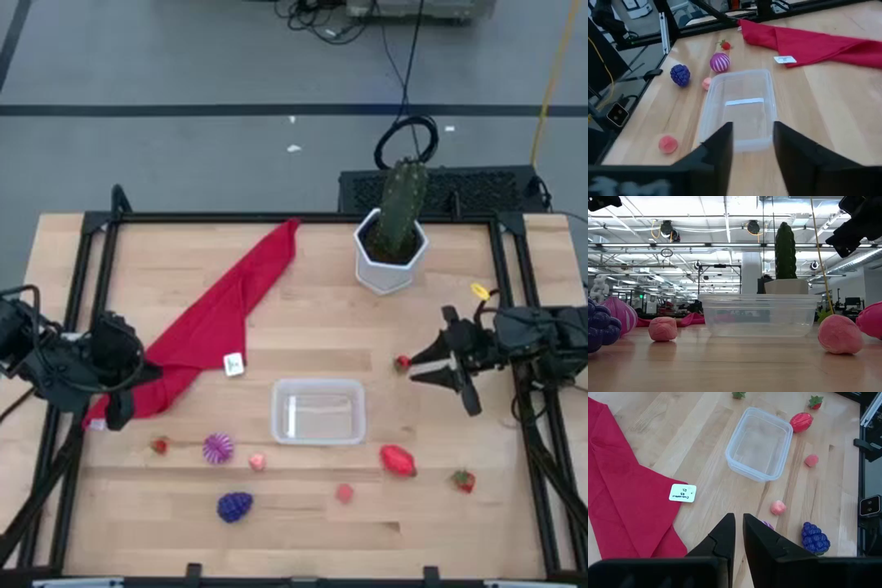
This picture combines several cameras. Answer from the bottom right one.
How far ahead, along the approach direction, is the cloth @ (608, 474) from the gripper fingers?
[a] 8.6 inches
[b] 18.7 inches
Answer:
[a]
From the wrist camera view, is the cloth @ (608, 474) on the gripper's left side?
[a] No
[b] Yes
Answer:
[b]
